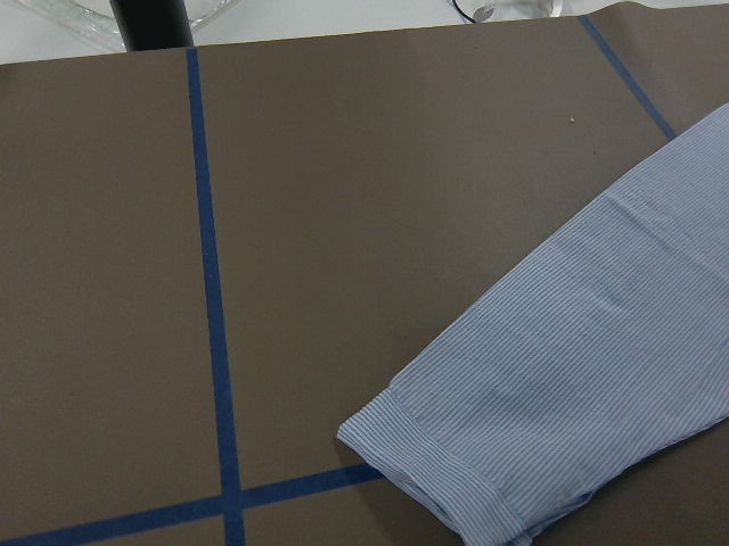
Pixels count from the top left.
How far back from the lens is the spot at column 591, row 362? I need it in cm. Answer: 34.0cm
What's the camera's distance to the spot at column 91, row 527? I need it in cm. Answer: 27.1cm
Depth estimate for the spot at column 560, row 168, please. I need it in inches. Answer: 17.1in
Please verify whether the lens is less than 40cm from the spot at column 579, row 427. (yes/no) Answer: yes
